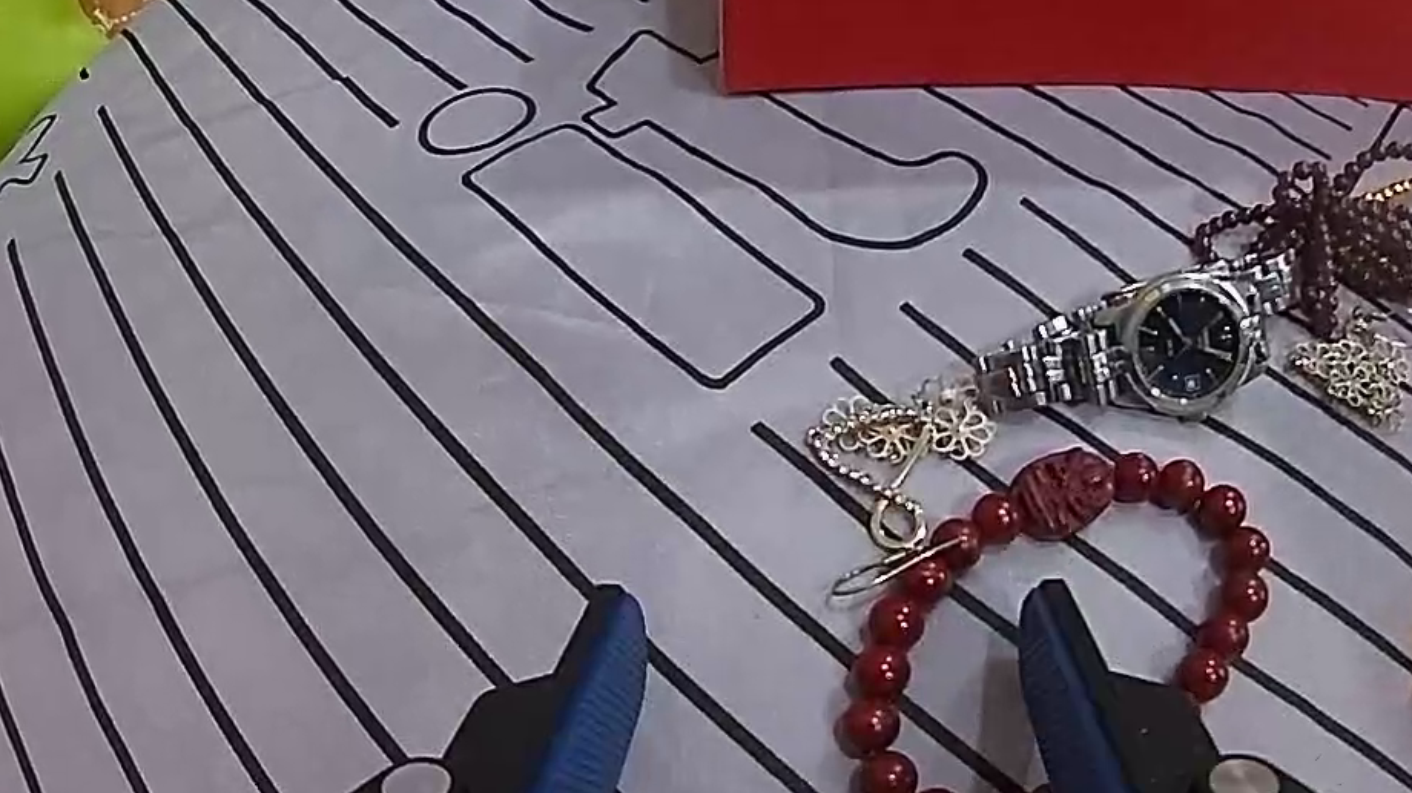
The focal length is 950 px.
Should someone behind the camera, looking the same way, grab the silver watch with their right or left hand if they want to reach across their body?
Left
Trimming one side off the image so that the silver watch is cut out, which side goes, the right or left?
Right
